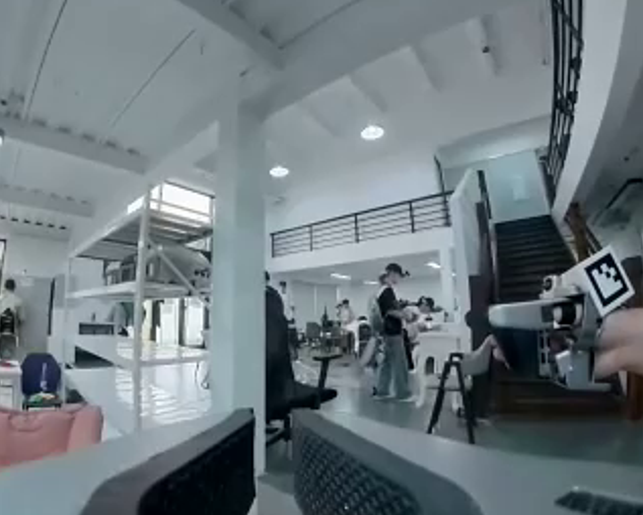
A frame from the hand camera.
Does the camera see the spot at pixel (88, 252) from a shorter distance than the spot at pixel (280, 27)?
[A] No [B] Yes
[A] No
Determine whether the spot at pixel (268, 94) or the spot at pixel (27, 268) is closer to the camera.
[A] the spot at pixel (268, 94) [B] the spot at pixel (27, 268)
[A] the spot at pixel (268, 94)
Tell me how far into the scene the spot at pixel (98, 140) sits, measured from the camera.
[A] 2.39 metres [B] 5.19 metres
[A] 2.39 metres
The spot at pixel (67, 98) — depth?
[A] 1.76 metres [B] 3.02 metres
[A] 1.76 metres
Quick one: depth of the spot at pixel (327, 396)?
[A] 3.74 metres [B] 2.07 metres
[B] 2.07 metres
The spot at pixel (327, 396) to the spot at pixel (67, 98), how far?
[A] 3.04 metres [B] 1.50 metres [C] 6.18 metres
[A] 3.04 metres
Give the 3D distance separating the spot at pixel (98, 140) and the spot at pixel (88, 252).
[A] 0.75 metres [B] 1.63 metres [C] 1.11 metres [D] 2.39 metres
[C] 1.11 metres
